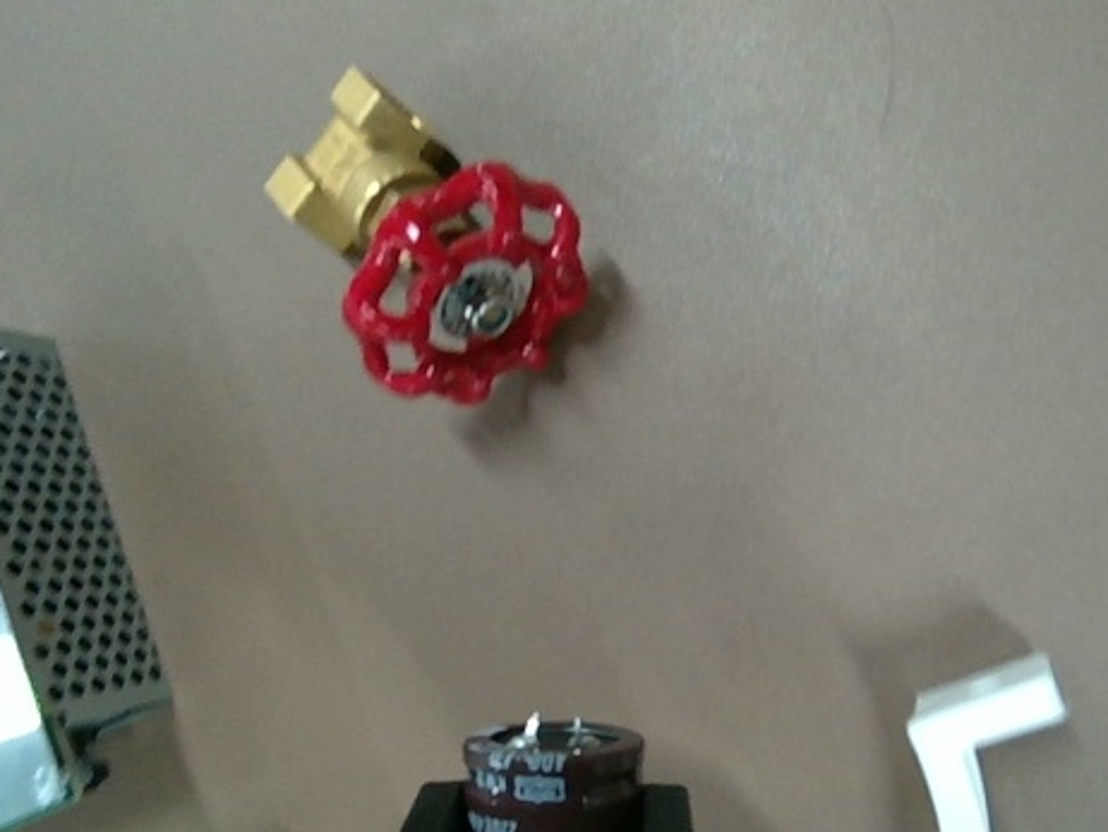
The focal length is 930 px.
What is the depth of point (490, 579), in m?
0.214
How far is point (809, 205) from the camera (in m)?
0.190
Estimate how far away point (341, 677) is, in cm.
22.7
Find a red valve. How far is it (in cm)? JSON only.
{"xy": [492, 291], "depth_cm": 18.0}
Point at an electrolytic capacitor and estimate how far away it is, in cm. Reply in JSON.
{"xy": [550, 790], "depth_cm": 13.9}
